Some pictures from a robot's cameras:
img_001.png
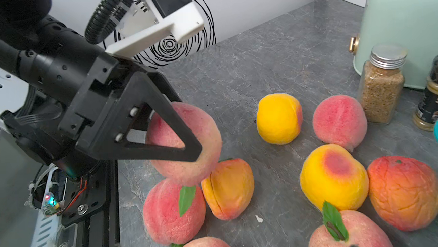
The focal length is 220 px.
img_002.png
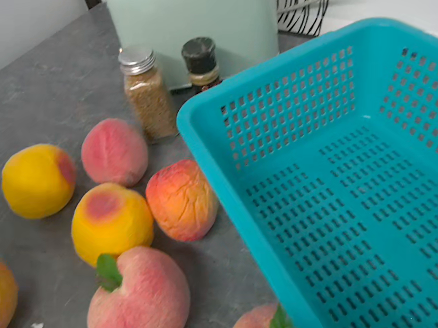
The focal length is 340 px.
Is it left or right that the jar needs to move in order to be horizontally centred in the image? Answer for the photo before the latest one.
left
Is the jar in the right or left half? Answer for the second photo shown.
left
